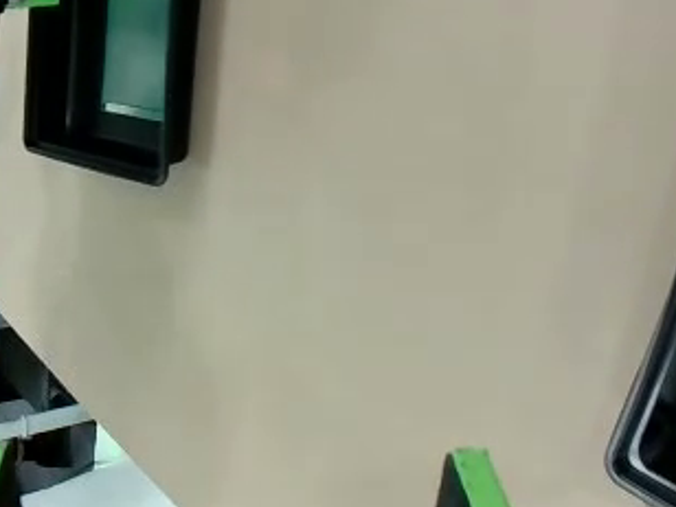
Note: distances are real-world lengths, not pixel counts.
The point at 328,82 lies at a distance from the point at 238,358 of about 0.16 m.
Ranking the point at 328,82 and the point at 238,358 by depth, the farther comes out as the point at 238,358.
The point at 514,115 has a depth from the camera of 0.29 m.
The estimated depth of the point at 145,297 from the camera is 0.49 m.
Of the two, the point at 503,277 and the point at 341,457, the farther is the point at 341,457.
Looking through the camera, the point at 464,319 is about 0.31 m away.
